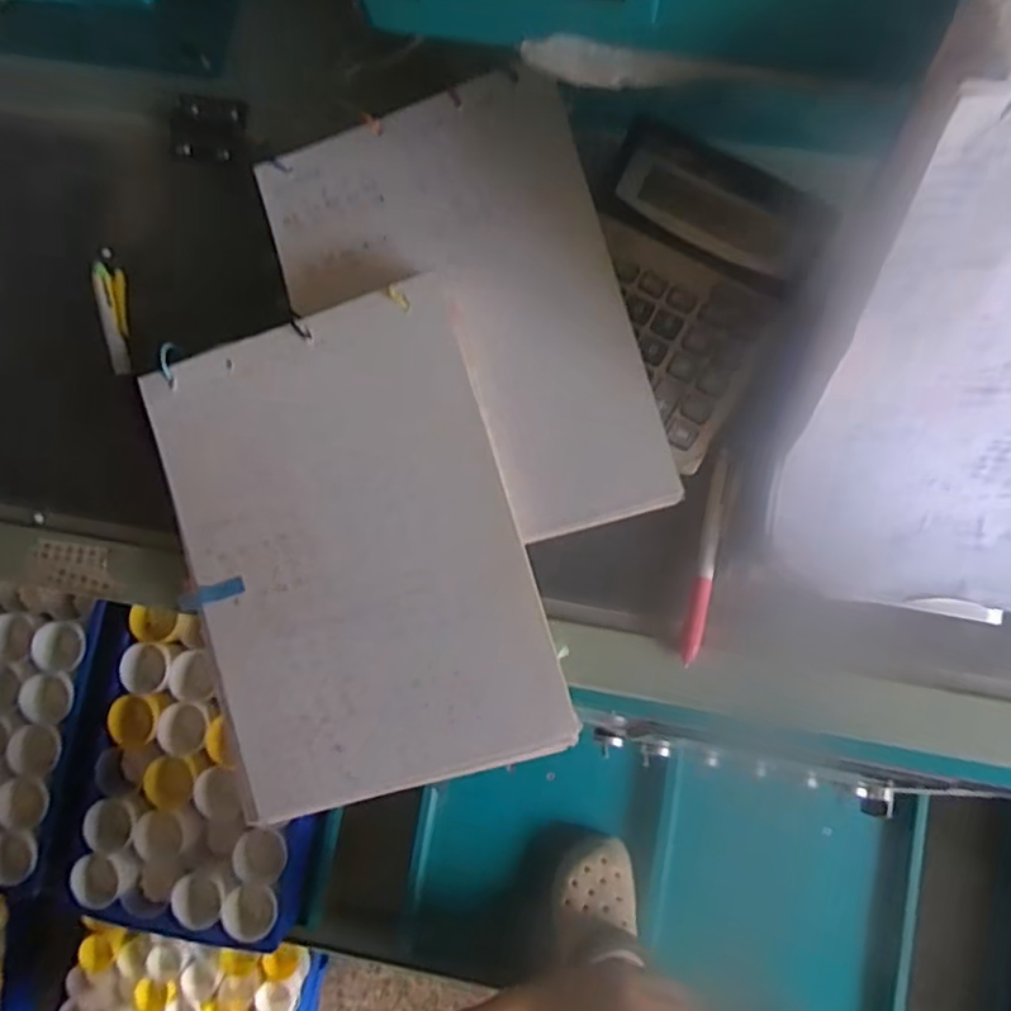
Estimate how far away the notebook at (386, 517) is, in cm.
45.7
